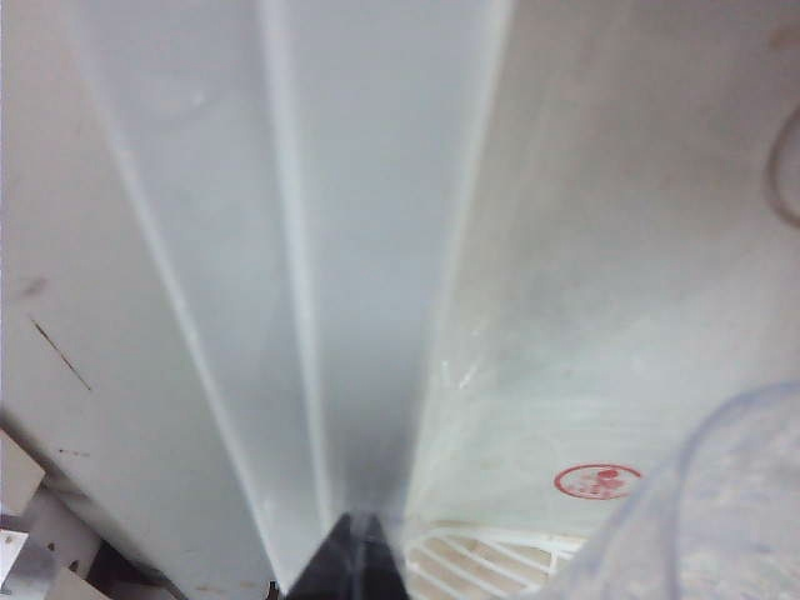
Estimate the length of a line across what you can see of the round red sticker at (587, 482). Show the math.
Actual size ~ 2.4 cm
Endpoints: (554, 482), (635, 482)
Size in pixels = 635 - 554 = 81 px
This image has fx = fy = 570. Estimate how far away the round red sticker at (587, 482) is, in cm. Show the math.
Distance from the camera = focal length * actual size / size in pixels = 570 * 2.4 / 81 = 16.9 cm
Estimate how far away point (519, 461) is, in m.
0.168
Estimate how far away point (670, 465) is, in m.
0.165
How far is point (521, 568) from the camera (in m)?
0.200
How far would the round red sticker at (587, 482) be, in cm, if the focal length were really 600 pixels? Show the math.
Distance from the camera = focal length * actual size / size in pixels = 600 * 2.4 / 81 = 17.8 cm
